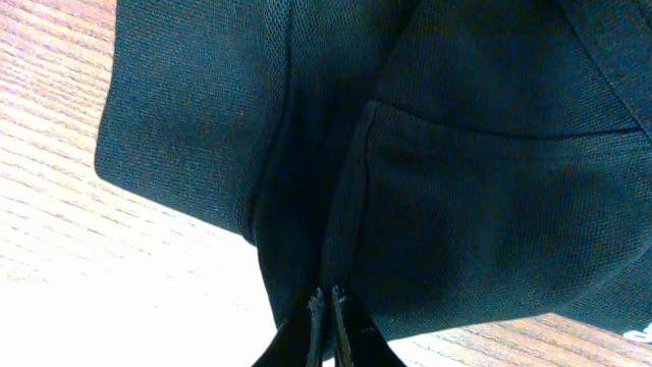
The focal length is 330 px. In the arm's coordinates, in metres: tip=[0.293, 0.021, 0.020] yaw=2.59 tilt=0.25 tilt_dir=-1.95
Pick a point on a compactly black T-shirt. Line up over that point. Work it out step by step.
Compactly black T-shirt: at (405, 137)
Where the gripper would land: (327, 269)
Gap right in the image ≈ 0.026 m
Gap up in the image ≈ 0.045 m
Image right, in the arm's axes = (cos(yaw), sin(yaw)) = (cos(2.59), sin(2.59)) = (-0.852, 0.524)
Image up, in the arm's axes = (-sin(yaw), cos(yaw)) = (-0.524, -0.852)
Move = gap right × image right + gap up × image up = 0.026 × (-0.852, 0.524) + 0.045 × (-0.524, -0.852) = (-0.046, -0.025) m
New position = tip + move = (0.293, 0.021) + (-0.046, -0.025) = (0.247, -0.004) m
Length of the move = √((-0.046)² + (-0.025)²) = 0.052 m
Already lined up (within 0.02 m)? 0.052 ≥ 0.02, so no
